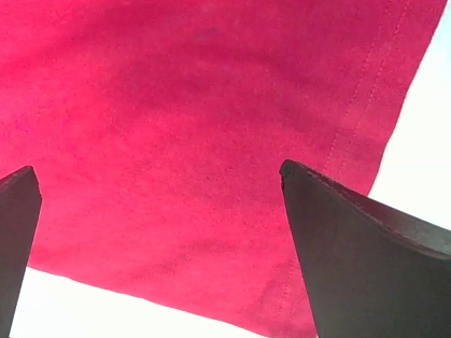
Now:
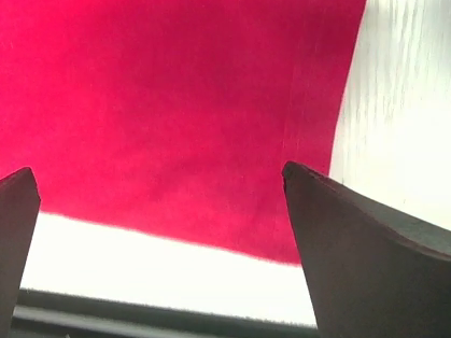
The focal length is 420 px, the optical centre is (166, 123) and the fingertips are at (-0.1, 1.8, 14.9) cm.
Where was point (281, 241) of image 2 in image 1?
[286, 321]
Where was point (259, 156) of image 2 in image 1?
[276, 245]
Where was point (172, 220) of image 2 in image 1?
[181, 292]
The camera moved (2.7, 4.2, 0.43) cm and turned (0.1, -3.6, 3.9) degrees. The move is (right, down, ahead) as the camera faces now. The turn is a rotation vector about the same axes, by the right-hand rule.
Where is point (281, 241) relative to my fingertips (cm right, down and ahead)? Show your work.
In image 1: (286, 321)
Lens distortion: small
With the camera's turn undone = (286, 321) rotated by (-0.1, 3.6, -3.9) degrees = (329, 316)
Shift in y = 316 - 241 = 75 px
Pixels from centre = 316 - 123 = 193 px
Depth = (focal length * move down - pixels from centre * move ahead) / shift = (420 * 4.2 - 193 * 0.43) / 75 = (1764 - 82.99) / 75 = 1681.01 / 75 = 22.4 cm
Right of the camera = (x - centre x) * depth / focal length = (281 - 166) * 22.4 / 420 = 6.1 cm
Down from the camera = (y - centre y) * depth / focal length = (241 - 123) * 22.4 / 420 = 6.3 cm
Offset = (right, down, depth) - fingertips = (6.1, 6.3, 22.4) - (-0.1, 1.8, 14.9) = (6.2, 4.5, 7.5) cm
Between the fingers? no
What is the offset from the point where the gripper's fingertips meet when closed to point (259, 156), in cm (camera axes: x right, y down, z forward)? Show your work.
In image 1: (276, 245)
Lens distortion: small
With the camera's turn undone = (276, 245) rotated by (-0.1, 3.6, -3.9) degrees = (313, 239)
Shift in y = 239 - 156 = 83 px
Pixels from centre = 239 - 123 = 116 px
Depth = (focal length * move down - pixels from centre * move ahead) / shift = (420 * 4.2 - 116 * 0.43) / 83 = (1764 - 49.88) / 83 = 1714.12 / 83 = 20.7 cm
Right of the camera = (x - centre x) * depth / focal length = (259 - 166) * 20.7 / 420 = 4.6 cm
Down from the camera = (y - centre y) * depth / focal length = (156 - 123) * 20.7 / 420 = 1.6 cm
Offset = (right, down, depth) - fingertips = (4.6, 1.6, 20.7) - (-0.1, 1.8, 14.9) = (4.7, -0.2, 5.8) cm
Between the fingers? no
